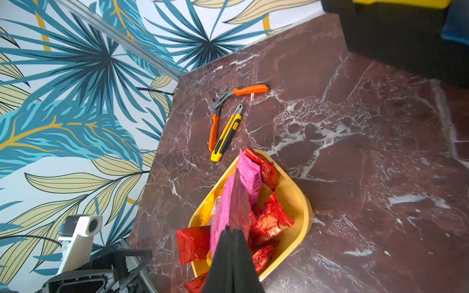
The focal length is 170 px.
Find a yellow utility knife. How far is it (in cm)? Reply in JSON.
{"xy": [223, 141], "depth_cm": 43.0}
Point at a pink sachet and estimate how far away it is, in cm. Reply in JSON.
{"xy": [250, 169], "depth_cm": 27.8}
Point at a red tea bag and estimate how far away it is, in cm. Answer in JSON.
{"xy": [193, 238], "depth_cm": 31.4}
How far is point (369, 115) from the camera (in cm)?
25.6
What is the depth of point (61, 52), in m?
0.545
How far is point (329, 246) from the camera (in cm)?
24.3
